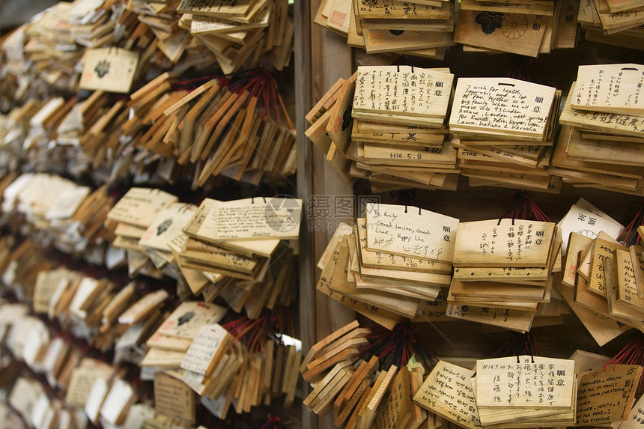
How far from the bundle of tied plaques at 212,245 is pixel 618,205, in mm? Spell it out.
five hundred fifty-nine millimetres
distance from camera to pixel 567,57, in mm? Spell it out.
nine hundred fifty-eight millimetres
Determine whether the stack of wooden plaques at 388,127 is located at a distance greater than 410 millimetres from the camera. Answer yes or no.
yes
